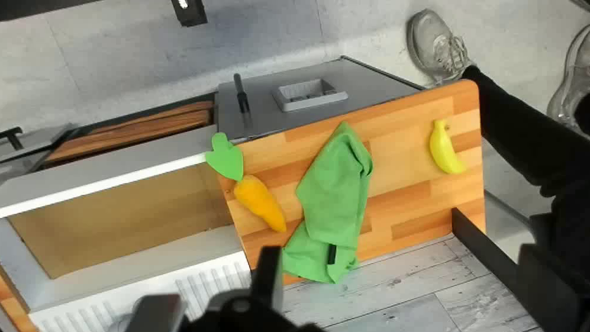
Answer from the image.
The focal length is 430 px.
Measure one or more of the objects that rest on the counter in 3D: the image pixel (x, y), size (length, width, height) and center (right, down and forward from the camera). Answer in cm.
- yellow toy banana: [442, 152]; [8.8, 3.4, 2.1]; [21.4, -2.4, 62.1] cm

